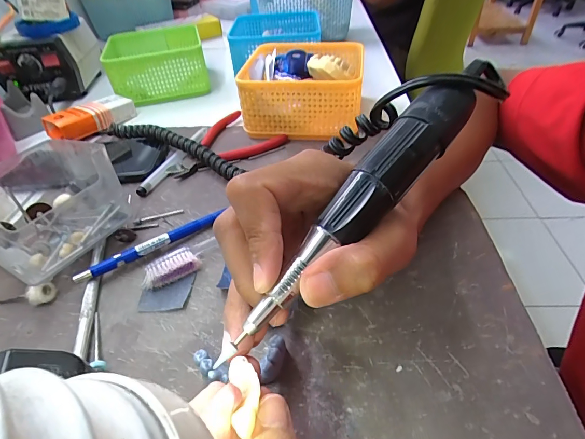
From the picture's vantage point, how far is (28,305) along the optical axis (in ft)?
0.79

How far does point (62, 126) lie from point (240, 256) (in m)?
0.35

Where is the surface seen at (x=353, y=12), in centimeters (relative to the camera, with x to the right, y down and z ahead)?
(11.2, -38.0, 65.0)

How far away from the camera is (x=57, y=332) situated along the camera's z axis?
227mm

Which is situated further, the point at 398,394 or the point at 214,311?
the point at 214,311

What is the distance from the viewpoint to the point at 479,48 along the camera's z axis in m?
2.30

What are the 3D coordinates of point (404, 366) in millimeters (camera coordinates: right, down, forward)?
(62, 82, 197)

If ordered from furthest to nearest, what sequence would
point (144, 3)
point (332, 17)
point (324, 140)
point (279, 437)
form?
point (144, 3) > point (332, 17) > point (324, 140) > point (279, 437)

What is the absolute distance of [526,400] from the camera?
181mm

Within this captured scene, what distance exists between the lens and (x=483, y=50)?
2.31m

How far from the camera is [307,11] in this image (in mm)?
558

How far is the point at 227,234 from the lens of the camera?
0.522 feet

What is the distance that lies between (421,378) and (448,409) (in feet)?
0.06

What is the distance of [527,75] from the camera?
0.32m

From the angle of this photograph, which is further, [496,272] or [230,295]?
[496,272]

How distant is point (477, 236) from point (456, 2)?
931 mm

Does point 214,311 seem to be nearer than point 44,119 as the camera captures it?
Yes

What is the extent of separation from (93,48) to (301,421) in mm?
601

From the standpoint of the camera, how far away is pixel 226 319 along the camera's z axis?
0.16 metres

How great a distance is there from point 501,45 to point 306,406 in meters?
2.78

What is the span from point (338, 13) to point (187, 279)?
52.7cm

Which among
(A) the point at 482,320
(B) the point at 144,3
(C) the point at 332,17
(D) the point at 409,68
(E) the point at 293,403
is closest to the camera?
(E) the point at 293,403

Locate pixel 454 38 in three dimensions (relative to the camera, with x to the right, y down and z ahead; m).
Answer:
(0.469, -0.524, 1.025)
